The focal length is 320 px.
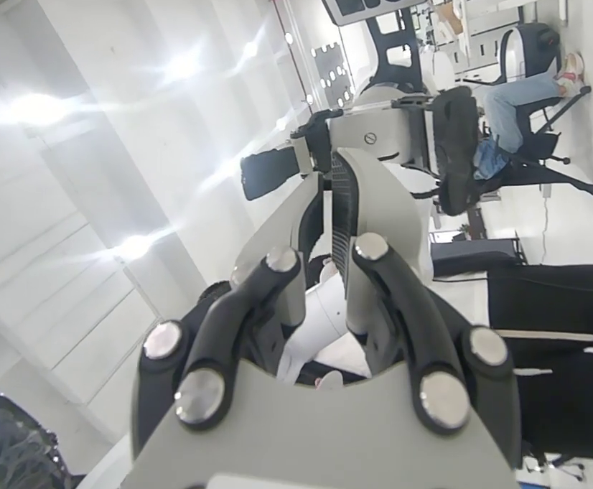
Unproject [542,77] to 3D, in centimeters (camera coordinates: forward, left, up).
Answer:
(181.0, -166.0, 110.4)

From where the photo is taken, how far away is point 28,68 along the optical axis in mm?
3853

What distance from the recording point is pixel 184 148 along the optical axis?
5234 millimetres

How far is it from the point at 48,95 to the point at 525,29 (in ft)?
17.56

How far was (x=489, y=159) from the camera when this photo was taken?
2.11 m

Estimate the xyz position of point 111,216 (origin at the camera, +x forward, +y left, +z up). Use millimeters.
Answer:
(4679, 2526, 451)

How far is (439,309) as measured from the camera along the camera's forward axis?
0.274 ft

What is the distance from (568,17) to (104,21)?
550.6 cm

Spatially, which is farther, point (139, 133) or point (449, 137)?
point (139, 133)

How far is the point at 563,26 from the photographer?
1.78 m

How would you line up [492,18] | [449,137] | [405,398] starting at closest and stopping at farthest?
[405,398] < [449,137] < [492,18]

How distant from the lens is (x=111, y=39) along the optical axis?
4309 millimetres

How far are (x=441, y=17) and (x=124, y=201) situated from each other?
4.59m

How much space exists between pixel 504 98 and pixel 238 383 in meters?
2.56

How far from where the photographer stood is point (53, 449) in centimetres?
53.8

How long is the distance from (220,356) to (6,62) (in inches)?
213.72

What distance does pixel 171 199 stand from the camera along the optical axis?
5.20m

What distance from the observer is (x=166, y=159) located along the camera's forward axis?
5068 millimetres

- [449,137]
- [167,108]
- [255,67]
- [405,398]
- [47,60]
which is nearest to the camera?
[405,398]

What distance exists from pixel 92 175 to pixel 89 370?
8.202ft

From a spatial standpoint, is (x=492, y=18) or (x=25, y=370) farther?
(x=25, y=370)

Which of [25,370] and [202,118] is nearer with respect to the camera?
[25,370]

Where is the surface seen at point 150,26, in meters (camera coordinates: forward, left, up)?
(4.628, 2.332, 3.447)
